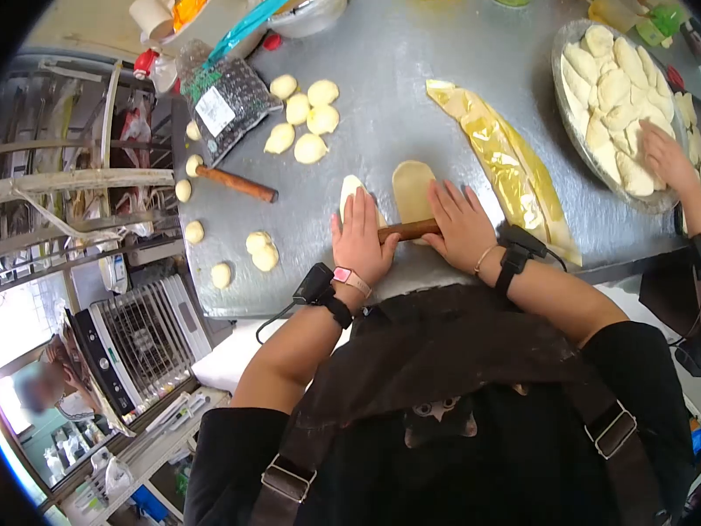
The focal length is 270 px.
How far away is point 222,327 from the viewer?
153.9 centimetres

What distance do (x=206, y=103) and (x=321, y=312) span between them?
18.53 inches

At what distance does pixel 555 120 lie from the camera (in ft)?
1.106

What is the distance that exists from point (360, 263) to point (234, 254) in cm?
32.2

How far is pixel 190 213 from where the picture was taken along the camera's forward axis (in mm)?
611

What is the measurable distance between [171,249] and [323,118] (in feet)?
5.154

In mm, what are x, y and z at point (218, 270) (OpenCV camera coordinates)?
(-319, 18, 600)

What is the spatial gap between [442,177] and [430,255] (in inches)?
5.50

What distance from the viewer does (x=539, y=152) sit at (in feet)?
1.191

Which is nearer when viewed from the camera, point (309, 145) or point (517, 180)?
point (517, 180)

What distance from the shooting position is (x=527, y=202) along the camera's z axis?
36.0cm

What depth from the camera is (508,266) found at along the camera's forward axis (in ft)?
1.096

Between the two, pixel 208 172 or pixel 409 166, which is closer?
pixel 409 166

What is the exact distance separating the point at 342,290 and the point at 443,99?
366 millimetres

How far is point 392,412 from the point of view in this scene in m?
0.161

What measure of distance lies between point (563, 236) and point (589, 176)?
14.5 cm

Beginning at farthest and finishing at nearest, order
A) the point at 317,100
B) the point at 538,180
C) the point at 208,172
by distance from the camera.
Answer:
the point at 208,172
the point at 317,100
the point at 538,180

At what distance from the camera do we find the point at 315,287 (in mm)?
405

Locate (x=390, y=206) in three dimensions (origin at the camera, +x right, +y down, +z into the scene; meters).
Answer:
(0.069, -0.097, 0.460)

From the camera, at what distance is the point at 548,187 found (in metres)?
0.346

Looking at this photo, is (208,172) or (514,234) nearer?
(514,234)

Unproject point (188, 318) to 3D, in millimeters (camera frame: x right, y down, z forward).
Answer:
(-933, 317, 1331)

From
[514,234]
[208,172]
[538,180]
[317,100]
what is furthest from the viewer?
[208,172]
